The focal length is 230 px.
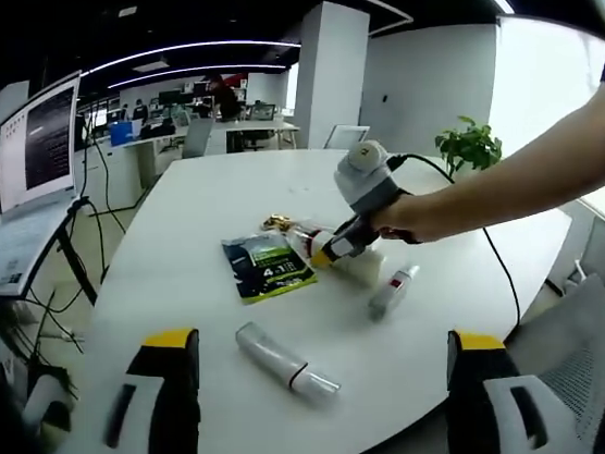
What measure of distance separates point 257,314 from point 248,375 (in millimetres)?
88

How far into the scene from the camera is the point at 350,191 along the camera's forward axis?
0.889 ft

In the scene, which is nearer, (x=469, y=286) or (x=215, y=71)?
(x=469, y=286)

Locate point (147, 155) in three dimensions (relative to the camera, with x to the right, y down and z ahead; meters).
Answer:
(-1.967, -0.890, 2.303)

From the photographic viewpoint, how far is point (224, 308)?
11.14 inches

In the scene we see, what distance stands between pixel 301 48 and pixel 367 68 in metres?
1.372

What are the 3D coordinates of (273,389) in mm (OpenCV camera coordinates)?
(-34, 165, 192)

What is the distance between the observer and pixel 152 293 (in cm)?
28.8

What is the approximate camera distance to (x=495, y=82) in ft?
4.752

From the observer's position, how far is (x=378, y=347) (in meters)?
0.236

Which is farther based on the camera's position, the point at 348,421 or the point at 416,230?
the point at 416,230

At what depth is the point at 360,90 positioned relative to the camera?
275.4 cm

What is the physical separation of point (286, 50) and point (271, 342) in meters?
6.726

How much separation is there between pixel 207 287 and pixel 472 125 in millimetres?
1291

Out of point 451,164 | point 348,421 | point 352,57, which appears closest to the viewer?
point 348,421

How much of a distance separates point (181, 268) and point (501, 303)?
0.558m

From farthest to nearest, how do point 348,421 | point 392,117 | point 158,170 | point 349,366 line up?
point 392,117 → point 158,170 → point 349,366 → point 348,421

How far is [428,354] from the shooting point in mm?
220

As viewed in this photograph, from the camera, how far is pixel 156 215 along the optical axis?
500 millimetres

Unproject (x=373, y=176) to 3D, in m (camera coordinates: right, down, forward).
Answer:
(0.081, -0.058, 0.251)

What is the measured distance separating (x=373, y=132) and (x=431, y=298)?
3.768 meters

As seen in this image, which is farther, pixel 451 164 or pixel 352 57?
pixel 352 57

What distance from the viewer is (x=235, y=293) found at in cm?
30.9
